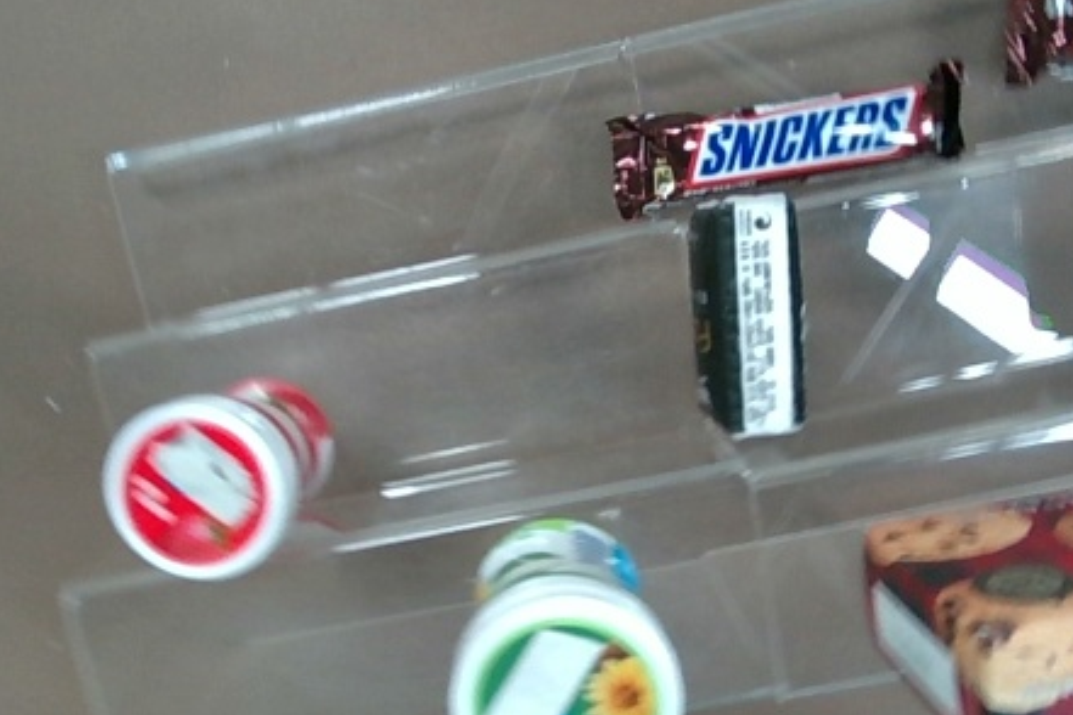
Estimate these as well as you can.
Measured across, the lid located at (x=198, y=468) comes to six centimetres.
